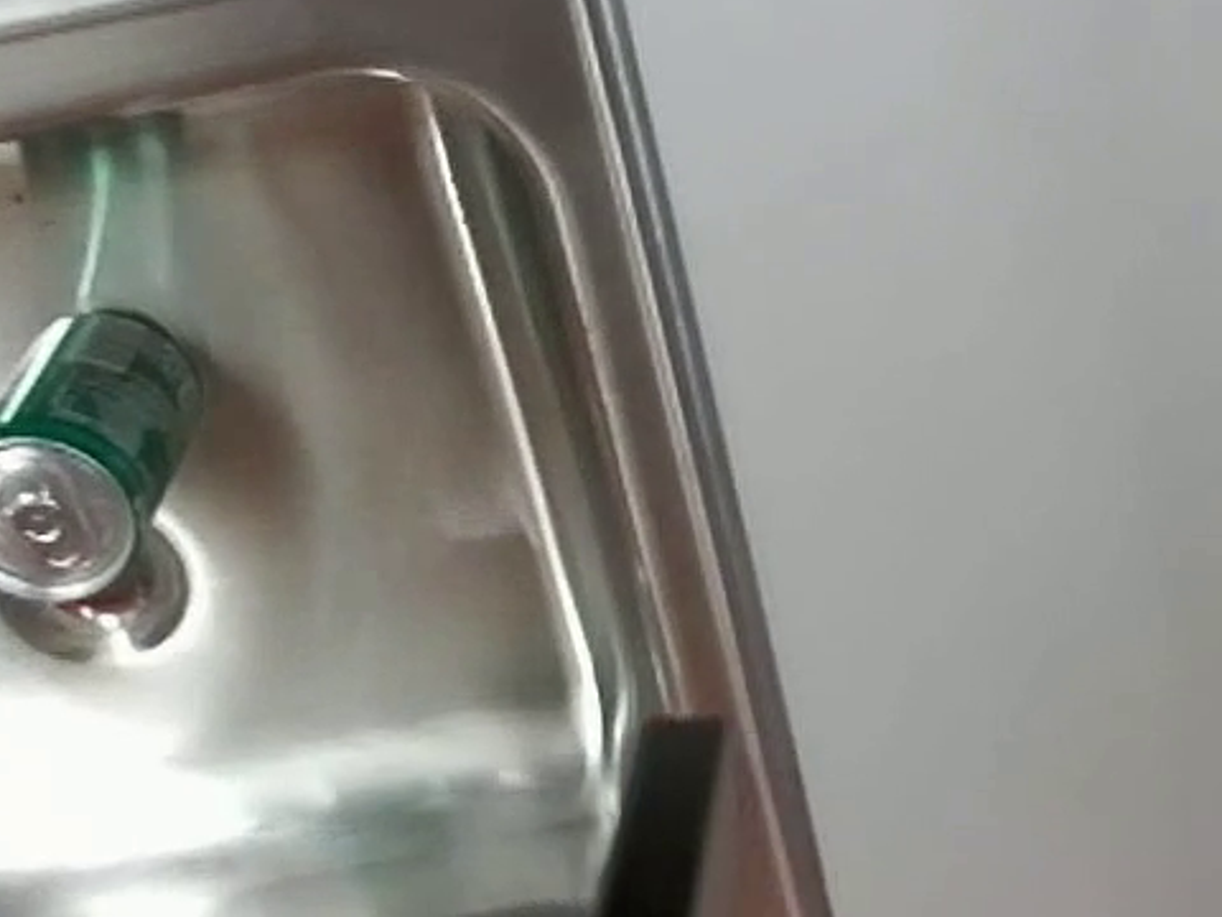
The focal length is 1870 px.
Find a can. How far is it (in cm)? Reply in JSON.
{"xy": [80, 441], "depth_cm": 54.7}
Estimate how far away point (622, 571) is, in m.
0.64
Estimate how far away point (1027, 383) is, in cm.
56.6
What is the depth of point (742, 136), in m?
0.52
